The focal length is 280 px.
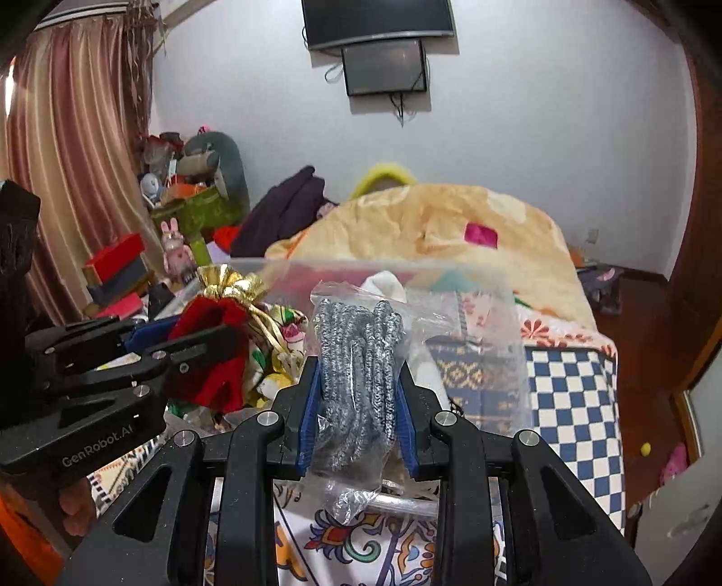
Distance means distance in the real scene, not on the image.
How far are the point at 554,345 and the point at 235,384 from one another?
253mm

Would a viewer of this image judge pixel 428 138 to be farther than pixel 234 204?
No

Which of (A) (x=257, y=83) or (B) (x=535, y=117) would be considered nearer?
(B) (x=535, y=117)

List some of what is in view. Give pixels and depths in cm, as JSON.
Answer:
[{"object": "bagged grey knitted gloves", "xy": [357, 374], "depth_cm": 10.5}]

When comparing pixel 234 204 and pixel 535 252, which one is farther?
pixel 234 204

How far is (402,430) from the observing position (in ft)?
0.267

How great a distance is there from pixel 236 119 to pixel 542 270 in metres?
1.766

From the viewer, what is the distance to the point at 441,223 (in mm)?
641

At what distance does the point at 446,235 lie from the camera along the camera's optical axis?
61.3 cm

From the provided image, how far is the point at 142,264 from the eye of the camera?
0.932m

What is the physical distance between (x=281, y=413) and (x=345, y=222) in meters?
0.717

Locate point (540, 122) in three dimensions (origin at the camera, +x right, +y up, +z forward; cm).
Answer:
(95.0, 89.3, 95.4)

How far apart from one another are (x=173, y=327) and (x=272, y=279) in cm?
11.8

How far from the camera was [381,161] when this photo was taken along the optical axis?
135.9cm

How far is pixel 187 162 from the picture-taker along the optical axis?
1.399 meters

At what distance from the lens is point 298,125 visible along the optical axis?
4.364 ft

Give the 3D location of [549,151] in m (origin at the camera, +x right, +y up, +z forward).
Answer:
(1.022, 0.769, 1.029)

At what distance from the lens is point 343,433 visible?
3.92 inches
